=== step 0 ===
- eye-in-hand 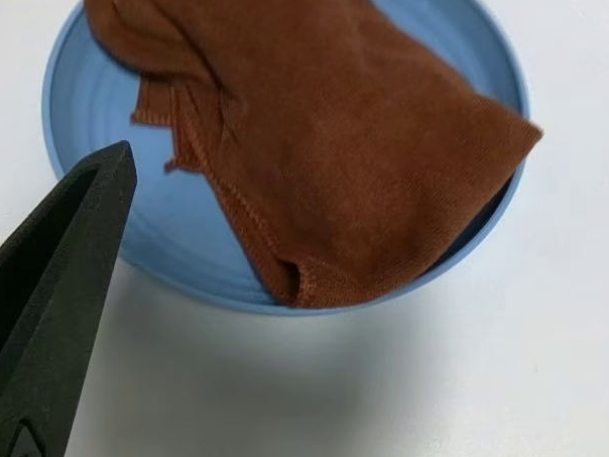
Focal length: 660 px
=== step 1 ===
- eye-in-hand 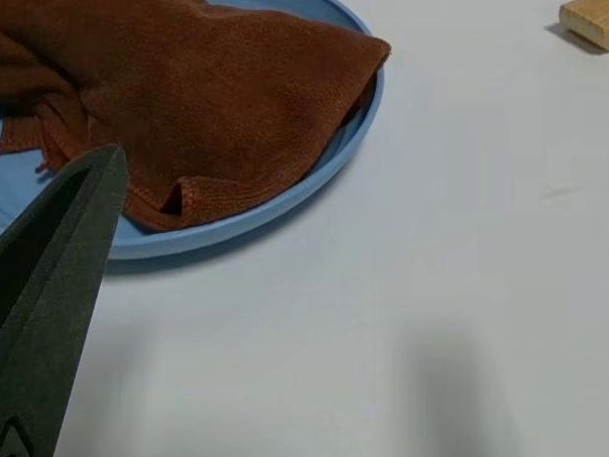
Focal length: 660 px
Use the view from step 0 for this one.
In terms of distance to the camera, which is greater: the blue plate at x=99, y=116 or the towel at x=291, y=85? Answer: The blue plate
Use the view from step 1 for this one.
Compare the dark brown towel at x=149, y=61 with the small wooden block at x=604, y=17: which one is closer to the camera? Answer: The dark brown towel
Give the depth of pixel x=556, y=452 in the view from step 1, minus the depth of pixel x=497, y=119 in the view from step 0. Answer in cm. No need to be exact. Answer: -5 centimeters
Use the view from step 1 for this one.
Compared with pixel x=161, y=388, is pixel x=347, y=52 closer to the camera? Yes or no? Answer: No
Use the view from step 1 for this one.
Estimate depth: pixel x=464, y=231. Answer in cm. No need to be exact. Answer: Around 25 centimeters
